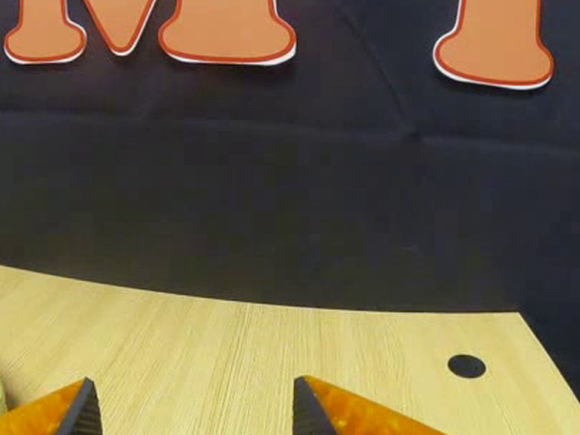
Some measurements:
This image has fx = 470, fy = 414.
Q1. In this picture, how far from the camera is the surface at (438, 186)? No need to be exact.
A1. ~54cm

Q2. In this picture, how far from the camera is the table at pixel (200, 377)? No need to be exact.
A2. ~50cm

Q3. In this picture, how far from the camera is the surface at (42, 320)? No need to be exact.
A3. ~55cm

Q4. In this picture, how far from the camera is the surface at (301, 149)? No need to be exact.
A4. ~52cm

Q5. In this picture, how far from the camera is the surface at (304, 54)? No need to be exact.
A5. ~46cm

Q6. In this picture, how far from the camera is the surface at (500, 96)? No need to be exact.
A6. ~48cm

